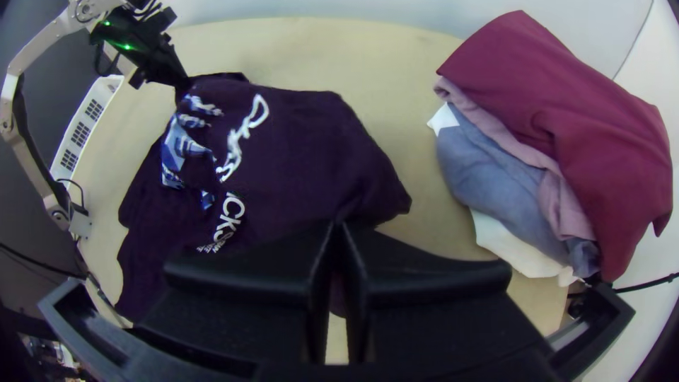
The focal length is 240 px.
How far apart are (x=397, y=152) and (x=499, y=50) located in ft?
0.616

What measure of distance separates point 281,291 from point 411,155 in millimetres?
303

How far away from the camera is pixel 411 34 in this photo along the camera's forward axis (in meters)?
0.437

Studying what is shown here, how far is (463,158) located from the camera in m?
0.260

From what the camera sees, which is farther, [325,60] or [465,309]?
[325,60]

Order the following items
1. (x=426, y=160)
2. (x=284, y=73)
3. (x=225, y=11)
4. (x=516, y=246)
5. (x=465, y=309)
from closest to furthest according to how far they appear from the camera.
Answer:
(x=465, y=309) < (x=516, y=246) < (x=426, y=160) < (x=284, y=73) < (x=225, y=11)

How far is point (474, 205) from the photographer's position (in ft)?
0.786

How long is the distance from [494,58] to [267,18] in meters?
0.553

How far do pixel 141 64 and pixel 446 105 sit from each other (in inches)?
17.88

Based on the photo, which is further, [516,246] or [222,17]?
[222,17]

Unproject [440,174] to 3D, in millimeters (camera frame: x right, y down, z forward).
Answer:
(133, 16, 302)

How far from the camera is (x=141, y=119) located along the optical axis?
43.7cm

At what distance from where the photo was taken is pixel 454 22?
17.68 inches

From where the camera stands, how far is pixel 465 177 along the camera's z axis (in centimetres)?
26.0

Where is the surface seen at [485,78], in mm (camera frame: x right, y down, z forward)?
(147, -84, 203)

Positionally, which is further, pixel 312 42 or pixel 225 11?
pixel 225 11

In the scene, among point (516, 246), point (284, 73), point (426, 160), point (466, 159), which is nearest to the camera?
point (516, 246)

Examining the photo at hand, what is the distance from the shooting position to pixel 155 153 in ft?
1.155

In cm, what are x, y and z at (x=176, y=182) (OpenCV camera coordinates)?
(-23.8, 3.0, 29.5)

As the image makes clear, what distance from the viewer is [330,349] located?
0.220 m

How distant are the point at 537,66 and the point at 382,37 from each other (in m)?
0.338

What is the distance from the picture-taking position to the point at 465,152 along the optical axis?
0.258 meters

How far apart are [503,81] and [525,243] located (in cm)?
17.0
